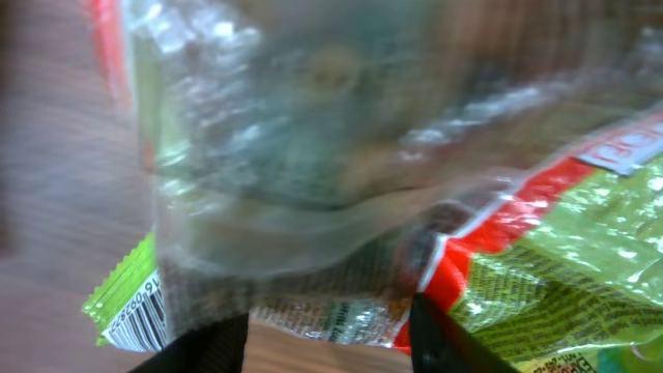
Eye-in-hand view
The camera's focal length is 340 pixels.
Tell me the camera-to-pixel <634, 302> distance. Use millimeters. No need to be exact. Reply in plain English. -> About 89 mm from the camera.
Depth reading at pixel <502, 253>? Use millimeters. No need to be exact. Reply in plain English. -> 91 mm from the camera.
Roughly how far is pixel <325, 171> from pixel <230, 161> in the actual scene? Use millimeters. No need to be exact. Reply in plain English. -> It comes to 26 mm.
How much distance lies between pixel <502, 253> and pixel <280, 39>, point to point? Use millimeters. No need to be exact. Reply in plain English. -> Around 80 mm.
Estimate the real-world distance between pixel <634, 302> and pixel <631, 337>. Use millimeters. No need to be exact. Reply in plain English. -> About 10 mm apart.
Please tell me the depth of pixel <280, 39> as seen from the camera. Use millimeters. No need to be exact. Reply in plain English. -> Somewhere near 78 mm.
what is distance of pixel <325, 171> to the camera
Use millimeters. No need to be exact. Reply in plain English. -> Around 92 mm.
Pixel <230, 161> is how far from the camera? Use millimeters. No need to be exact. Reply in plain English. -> The camera is 92 mm from pixel <230, 161>.
